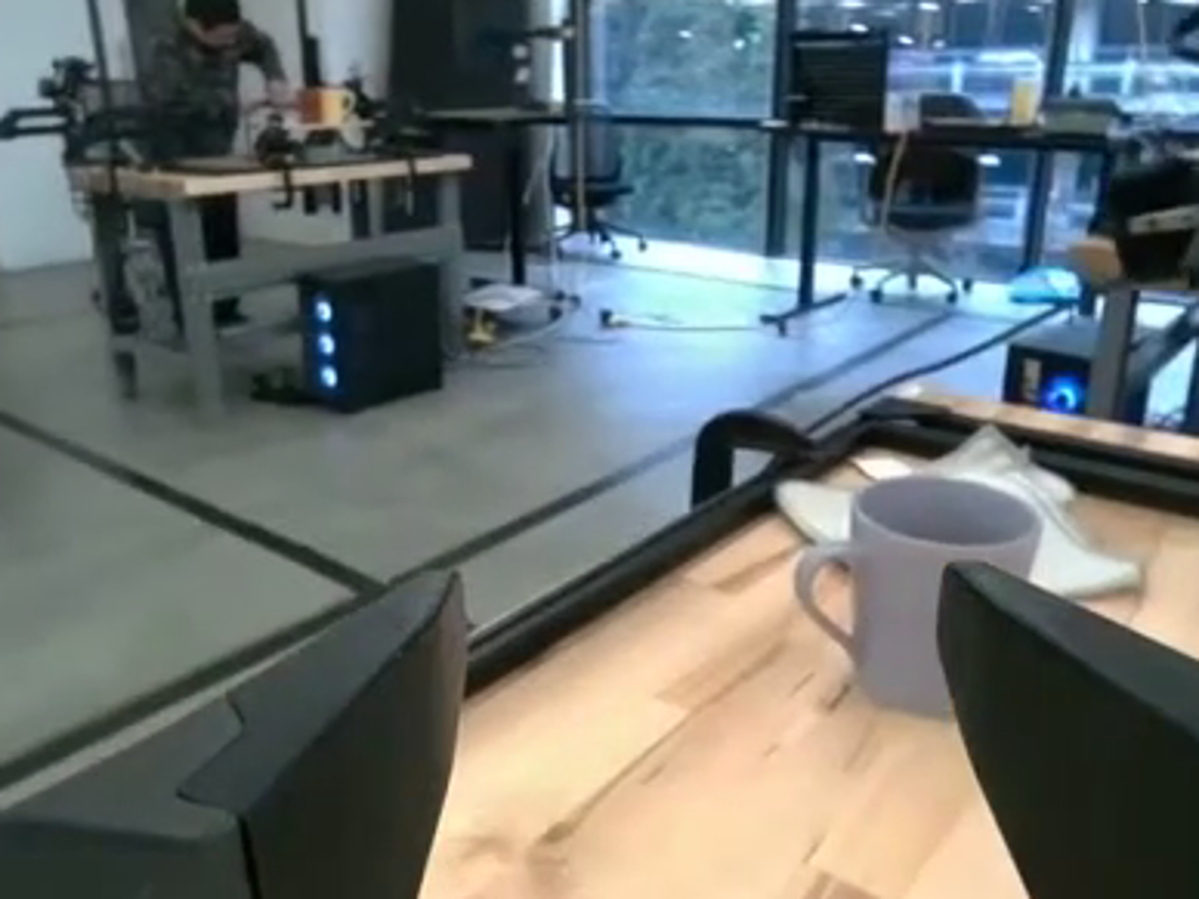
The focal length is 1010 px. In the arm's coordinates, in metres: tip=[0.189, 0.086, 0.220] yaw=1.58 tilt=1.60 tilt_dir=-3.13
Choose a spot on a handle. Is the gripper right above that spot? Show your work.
Handle: at (832, 551)
Spot straight below the gripper: below the image
Error right in the image ≈ 0.107 m
Error up in the image ≈ 0.362 m
Image right, in the arm's axes = (cos(yaw), sin(yaw)) = (cos(1.58), sin(1.58)) = (-0.009, 1.000)
Image up, in the arm's axes = (-sin(yaw), cos(yaw)) = (-1.000, -0.009)
Move = error right × image right + error up × image up = 0.107 × (-0.009, 1.000) + 0.362 × (-1.000, -0.009) = (-0.363, 0.104) m
Target = tip + move = (0.189, 0.086) + (-0.363, 0.104) = (-0.174, 0.190) m
Distance to move = √((-0.363)² + 0.104²) = 0.378 m
Lined up (within 0.02 m)? 0.378 ≥ 0.02, so no
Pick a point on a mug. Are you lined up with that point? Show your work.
Mug: at (910, 508)
Spot straight below the gripper: below the image
Error right in the image ≈ 0.151 m
Error up in the image ≈ 0.388 m
Image right, in the arm's axes = (cos(yaw), sin(yaw)) = (cos(1.58), sin(1.58)) = (-0.009, 1.000)
Image up, in the arm's axes = (-sin(yaw), cos(yaw)) = (-1.000, -0.009)
Move = error right × image right + error up × image up = 0.151 × (-0.009, 1.000) + 0.388 × (-1.000, -0.009) = (-0.389, 0.148) m
Target = tip + move = (0.189, 0.086) + (-0.389, 0.148) = (-0.200, 0.234) m
Distance to move = √((-0.389)² + 0.148²) = 0.416 m
Lined up (within 0.02 m)? 0.416 ≥ 0.02, so no
